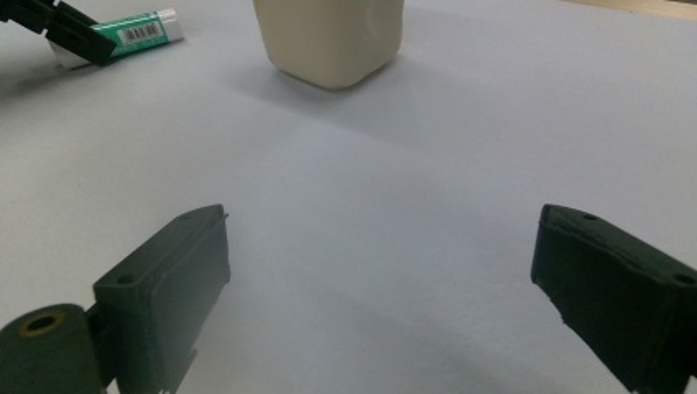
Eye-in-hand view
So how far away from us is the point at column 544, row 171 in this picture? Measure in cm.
Close to 18.5 centimeters.

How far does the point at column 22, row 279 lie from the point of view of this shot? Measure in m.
Its depth is about 0.160 meters.

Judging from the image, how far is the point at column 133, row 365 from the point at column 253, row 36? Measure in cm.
It's about 30.7 centimeters.

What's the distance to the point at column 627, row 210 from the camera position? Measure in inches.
Around 6.5 inches.

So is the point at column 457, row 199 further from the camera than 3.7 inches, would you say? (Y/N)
Y

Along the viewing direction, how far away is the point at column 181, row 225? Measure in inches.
3.2 inches or so.

